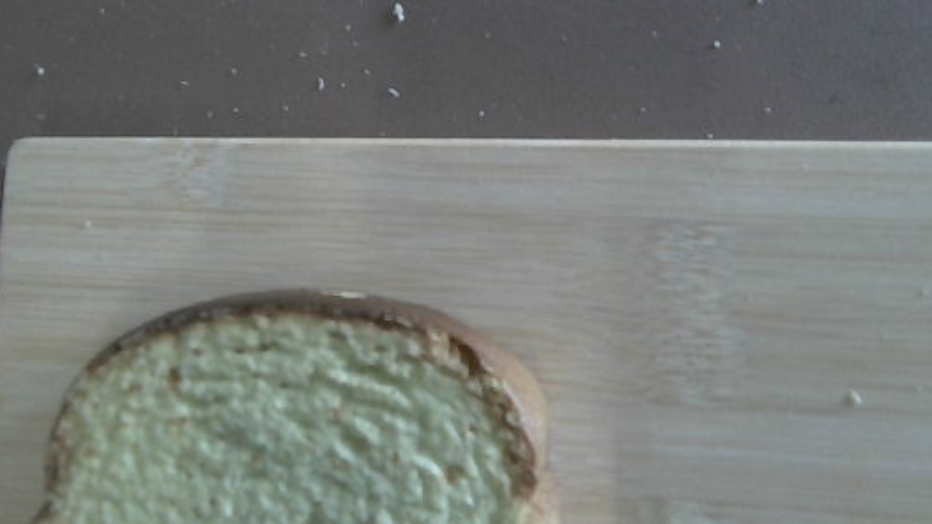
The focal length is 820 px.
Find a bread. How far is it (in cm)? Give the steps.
Position in the image: (280, 462)
Edge pixels: (48, 446), (547, 446)
Span in the image = 547 - 48 = 499 px
Actual span ≈ 10.3 cm
Distance = focal length · actual span / span in the image = 820 · 10.3 / 499 = 16.9 cm
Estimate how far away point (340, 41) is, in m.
0.21
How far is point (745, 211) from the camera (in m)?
0.17
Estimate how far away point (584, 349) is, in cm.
17.4
